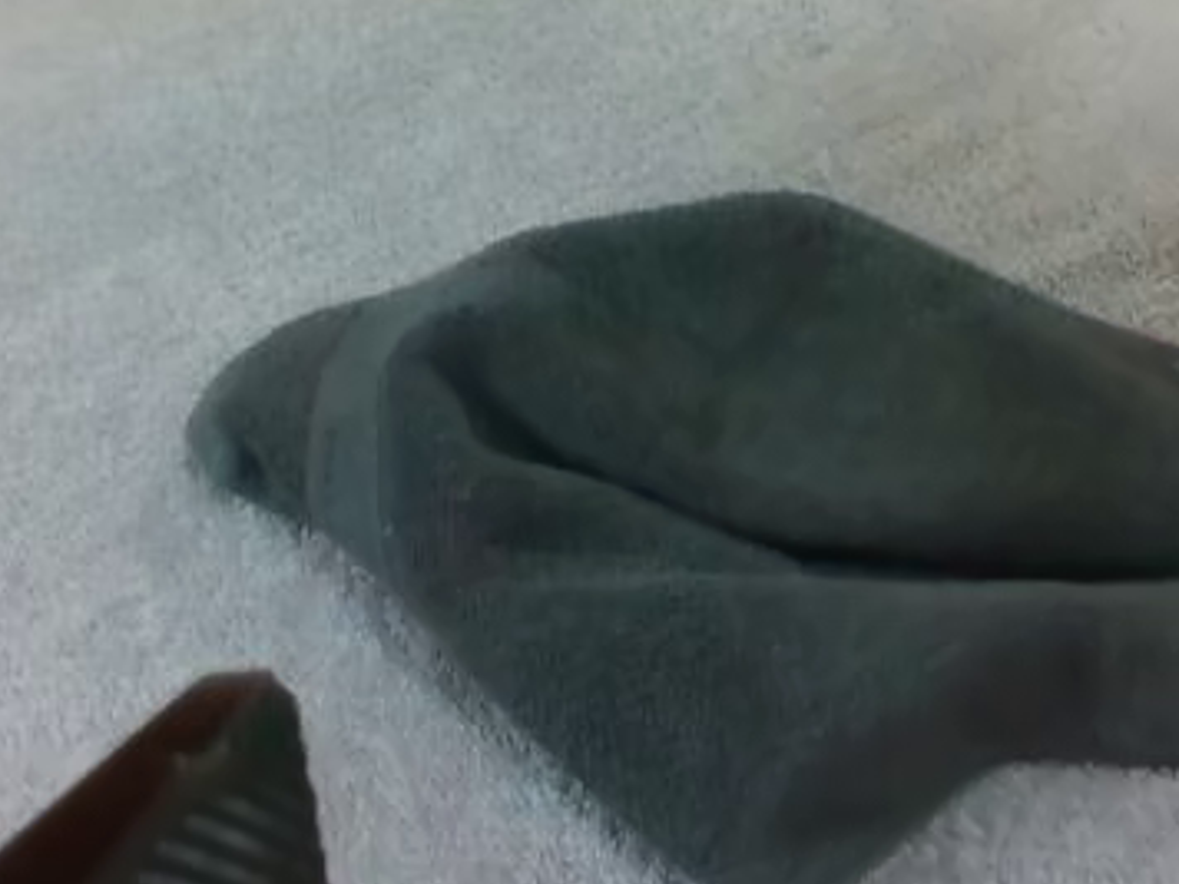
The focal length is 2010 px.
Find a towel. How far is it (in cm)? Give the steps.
Location: (806, 524)
Edge pixels: (685, 209), (864, 871)
Size in the image = √((864 - 685)² + (871 - 209)²) = 686 px
True size ≈ 15.3 cm
Distance = focal length · true size / size in the image = 2010 · 15.3 / 686 = 44.8 cm
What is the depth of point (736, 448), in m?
0.456
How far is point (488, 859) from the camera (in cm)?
42.6
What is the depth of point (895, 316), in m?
0.467
